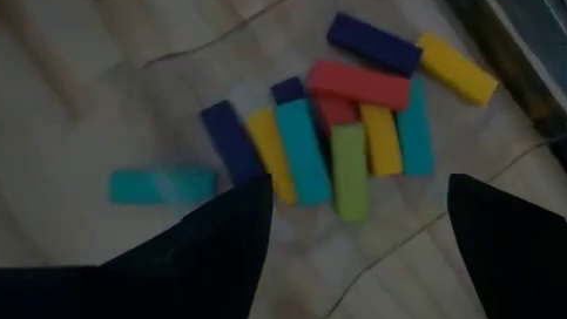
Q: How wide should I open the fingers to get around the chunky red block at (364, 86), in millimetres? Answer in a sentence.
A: The estimated width of the chunky red block at (364, 86) is 25 millimeters.
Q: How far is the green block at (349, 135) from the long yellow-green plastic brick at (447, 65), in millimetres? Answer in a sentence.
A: The green block at (349, 135) and the long yellow-green plastic brick at (447, 65) sit about 102 millimeters from each other.
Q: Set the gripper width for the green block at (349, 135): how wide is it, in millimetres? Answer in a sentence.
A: To fit around the green block at (349, 135), the fingers should spread 25 millimeters.
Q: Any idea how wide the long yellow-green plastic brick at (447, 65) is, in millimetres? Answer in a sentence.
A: The long yellow-green plastic brick at (447, 65) has a width of 24 millimeters.
